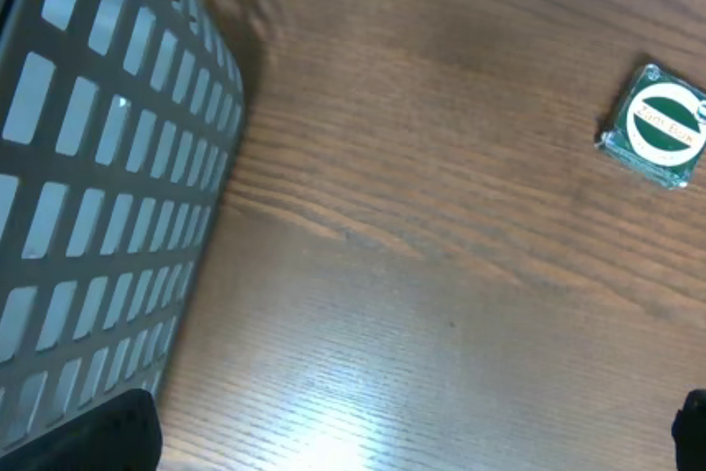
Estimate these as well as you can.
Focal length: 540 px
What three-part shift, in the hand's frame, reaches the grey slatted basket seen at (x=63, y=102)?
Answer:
Left by 112 millimetres, up by 35 millimetres, forward by 101 millimetres
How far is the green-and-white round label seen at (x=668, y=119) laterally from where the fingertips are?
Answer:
Right by 172 millimetres
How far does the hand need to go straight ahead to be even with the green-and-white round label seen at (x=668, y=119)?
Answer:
About 284 millimetres
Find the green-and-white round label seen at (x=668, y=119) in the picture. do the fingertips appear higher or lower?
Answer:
Lower
